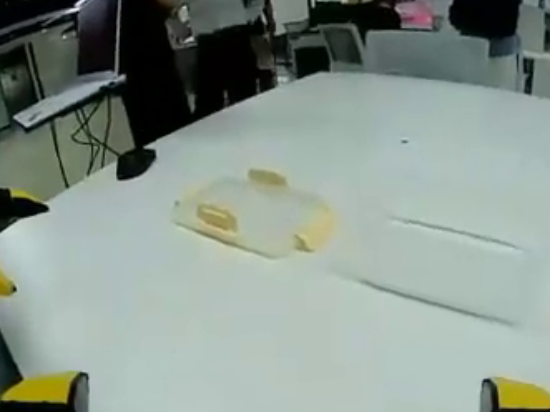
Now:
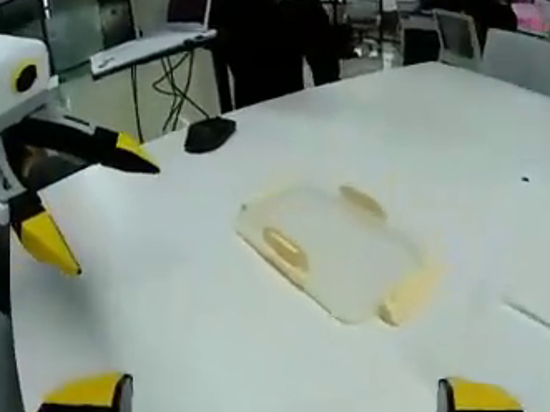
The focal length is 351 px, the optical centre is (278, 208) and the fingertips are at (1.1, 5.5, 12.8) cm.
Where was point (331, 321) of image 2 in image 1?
[260, 259]
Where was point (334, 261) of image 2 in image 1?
[257, 220]
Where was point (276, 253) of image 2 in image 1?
[209, 224]
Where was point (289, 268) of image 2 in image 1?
[221, 232]
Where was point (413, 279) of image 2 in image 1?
[321, 219]
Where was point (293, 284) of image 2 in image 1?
[226, 244]
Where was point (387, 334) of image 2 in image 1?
[307, 258]
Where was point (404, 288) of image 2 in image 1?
[314, 226]
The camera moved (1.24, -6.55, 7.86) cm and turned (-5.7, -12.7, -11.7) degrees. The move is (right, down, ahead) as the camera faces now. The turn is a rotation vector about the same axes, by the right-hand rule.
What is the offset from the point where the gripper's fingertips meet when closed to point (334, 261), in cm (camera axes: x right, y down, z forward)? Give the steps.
In image 1: (257, 220)
Lens distortion: small
Without the rotation = (257, 220) rotated by (5.7, 12.7, 11.7) degrees = (336, 189)
Parallax in y = 189 - 261 = -72 px
Pixels from centre = 189 - 208 = -19 px
Depth = (focal length * move down - pixels from centre * move ahead) / parallax = (351 * (-6.55) - (-19) * 7.86) / (-72) = (-2299.05 - (-149.34)) / (-72) = -2149.71 / (-72) = 29.9 cm
Right of the camera: about 4.9 cm
Down from the camera: about 4.6 cm
Offset = (right, down, depth) - fingertips = (4.9, 4.6, 29.9) - (1.1, 5.5, 12.8) = (3.8, -0.9, 17.1) cm
Between the fingers? no
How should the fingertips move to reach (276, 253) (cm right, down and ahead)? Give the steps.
In image 1: (209, 224)
Lens distortion: small
Without the rotation = (209, 224) rotated by (5.7, 12.7, 11.7) degrees = (289, 183)
Parallax in y = 183 - 253 = -70 px
Pixels from centre = 183 - 208 = -25 px
Depth = (focal length * move down - pixels from centre * move ahead) / parallax = (351 * (-6.55) - (-25) * 7.86) / (-70) = (-2299.05 - (-196.5)) / (-70) = -2102.55 / (-70) = 30.0 cm
Right of the camera = (x - centre x) * depth / focal length = (276 - 278) * 30.0 / 351 = -0.2 cm
Down from the camera = (y - centre y) * depth / focal length = (253 - 208) * 30.0 / 351 = 3.8 cm
Offset = (right, down, depth) - fingertips = (-0.2, 3.8, 30.0) - (1.1, 5.5, 12.8) = (-1.3, -1.7, 17.2) cm
Between the fingers? no
